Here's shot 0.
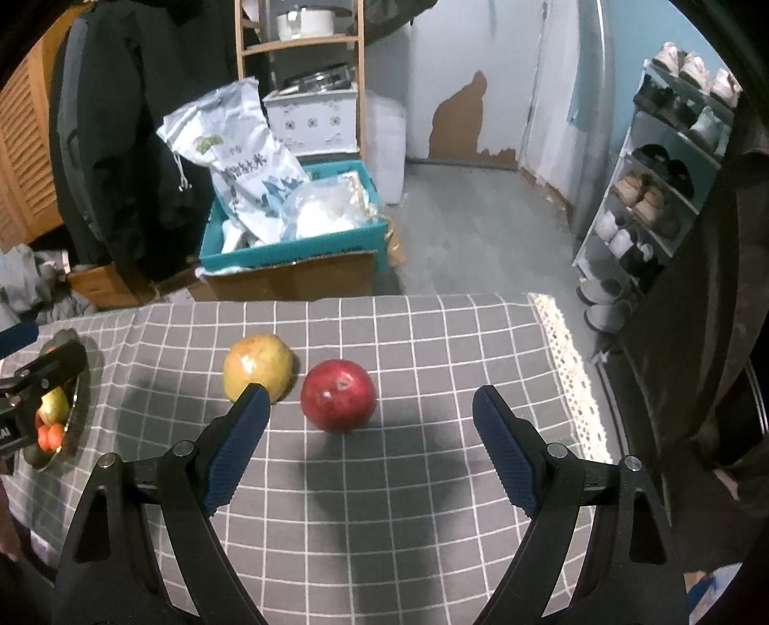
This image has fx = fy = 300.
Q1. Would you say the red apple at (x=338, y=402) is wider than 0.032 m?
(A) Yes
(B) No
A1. (A) Yes

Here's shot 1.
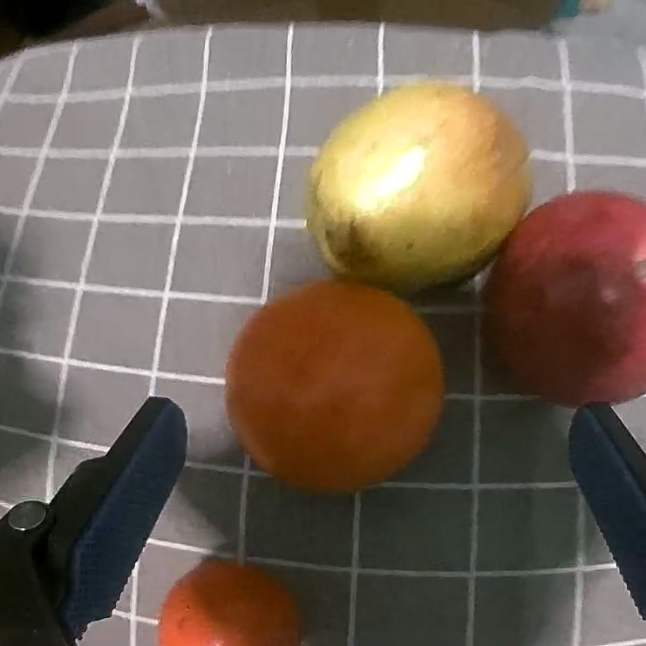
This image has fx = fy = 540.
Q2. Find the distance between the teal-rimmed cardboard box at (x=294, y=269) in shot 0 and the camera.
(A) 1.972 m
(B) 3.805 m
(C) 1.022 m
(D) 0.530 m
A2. (D) 0.530 m

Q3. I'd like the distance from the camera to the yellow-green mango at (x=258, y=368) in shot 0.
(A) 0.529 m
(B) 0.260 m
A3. (B) 0.260 m

